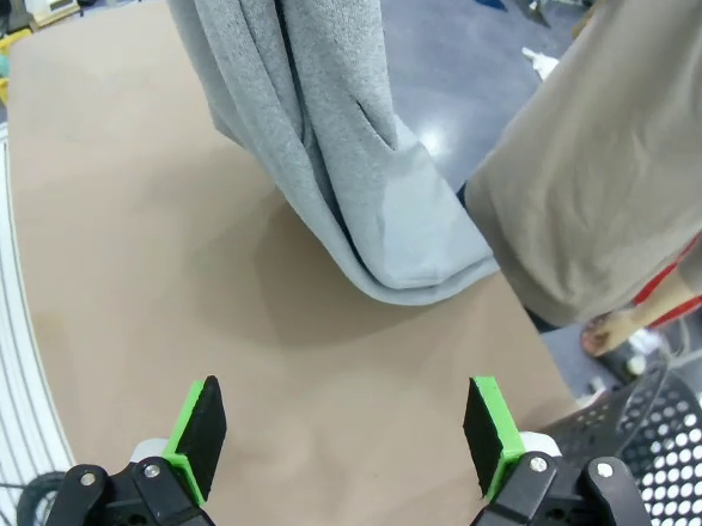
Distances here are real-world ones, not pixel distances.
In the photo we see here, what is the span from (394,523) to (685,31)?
0.61 metres

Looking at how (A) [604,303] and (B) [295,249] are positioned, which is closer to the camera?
(B) [295,249]

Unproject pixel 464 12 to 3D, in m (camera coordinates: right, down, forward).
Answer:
(0.763, -1.694, 2.536)

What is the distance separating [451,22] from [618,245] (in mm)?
2429

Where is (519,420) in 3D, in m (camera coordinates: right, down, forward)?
(0.216, 0.201, 0.506)

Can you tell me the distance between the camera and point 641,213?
1.542ft

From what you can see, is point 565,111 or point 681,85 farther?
point 565,111

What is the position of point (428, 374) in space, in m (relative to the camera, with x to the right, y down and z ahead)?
(0.092, 0.132, 0.500)

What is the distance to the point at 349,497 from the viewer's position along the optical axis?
1.361 ft

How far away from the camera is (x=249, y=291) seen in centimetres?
48.7

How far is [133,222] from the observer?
0.48m

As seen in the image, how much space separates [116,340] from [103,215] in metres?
0.16

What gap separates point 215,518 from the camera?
0.37 metres

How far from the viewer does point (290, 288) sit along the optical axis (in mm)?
501

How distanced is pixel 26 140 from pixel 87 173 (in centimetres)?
13.3

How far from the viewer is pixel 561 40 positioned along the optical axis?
2.82 metres

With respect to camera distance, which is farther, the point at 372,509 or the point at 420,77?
the point at 420,77

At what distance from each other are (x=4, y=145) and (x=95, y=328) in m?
0.51

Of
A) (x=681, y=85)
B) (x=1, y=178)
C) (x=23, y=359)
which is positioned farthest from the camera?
(x=1, y=178)

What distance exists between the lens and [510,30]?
2.61 meters

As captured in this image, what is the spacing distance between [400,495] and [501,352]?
0.23 m

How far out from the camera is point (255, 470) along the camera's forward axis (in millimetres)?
403

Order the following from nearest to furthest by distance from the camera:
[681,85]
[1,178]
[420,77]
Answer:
[681,85] < [1,178] < [420,77]
